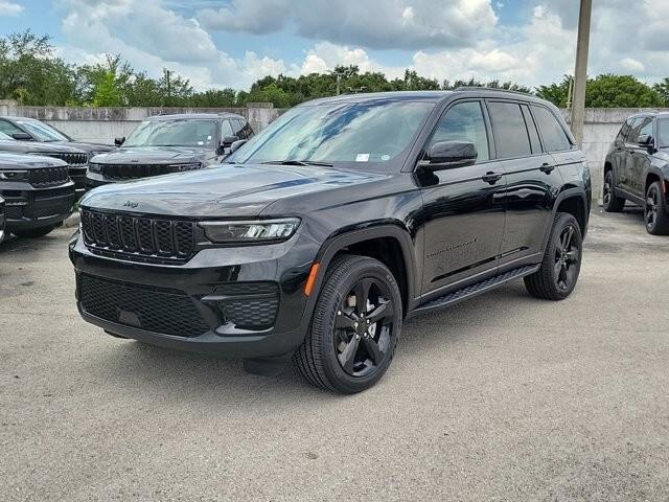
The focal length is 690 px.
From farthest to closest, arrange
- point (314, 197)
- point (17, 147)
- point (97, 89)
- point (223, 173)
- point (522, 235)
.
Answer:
point (97, 89) > point (17, 147) > point (522, 235) > point (223, 173) > point (314, 197)

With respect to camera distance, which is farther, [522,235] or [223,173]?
[522,235]

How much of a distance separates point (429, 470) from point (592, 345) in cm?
227

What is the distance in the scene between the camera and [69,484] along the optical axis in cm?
300

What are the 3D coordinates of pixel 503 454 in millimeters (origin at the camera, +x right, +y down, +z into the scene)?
(804, 968, 3268)

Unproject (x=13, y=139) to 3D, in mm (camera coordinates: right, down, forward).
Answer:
(-5097, -1765, 10883)

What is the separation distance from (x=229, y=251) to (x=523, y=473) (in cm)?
175

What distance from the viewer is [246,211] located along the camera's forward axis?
3477 mm

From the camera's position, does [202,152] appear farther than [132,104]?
No

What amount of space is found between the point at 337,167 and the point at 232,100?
39193 millimetres

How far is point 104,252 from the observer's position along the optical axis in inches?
152

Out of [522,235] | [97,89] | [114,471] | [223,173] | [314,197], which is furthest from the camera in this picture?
[97,89]

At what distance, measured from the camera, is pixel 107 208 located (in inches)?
151

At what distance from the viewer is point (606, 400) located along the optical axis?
12.8 ft

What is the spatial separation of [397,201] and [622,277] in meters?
4.08

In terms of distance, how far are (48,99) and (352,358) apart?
3671 centimetres

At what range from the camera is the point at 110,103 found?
34.1 m

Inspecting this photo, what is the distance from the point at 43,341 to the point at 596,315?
434 centimetres

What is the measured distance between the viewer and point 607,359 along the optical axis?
4.59 m

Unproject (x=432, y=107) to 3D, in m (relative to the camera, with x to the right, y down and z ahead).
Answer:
(0.67, -0.99, 4.70)

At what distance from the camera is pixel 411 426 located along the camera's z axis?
357 cm

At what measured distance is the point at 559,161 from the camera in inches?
237

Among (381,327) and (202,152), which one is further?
(202,152)
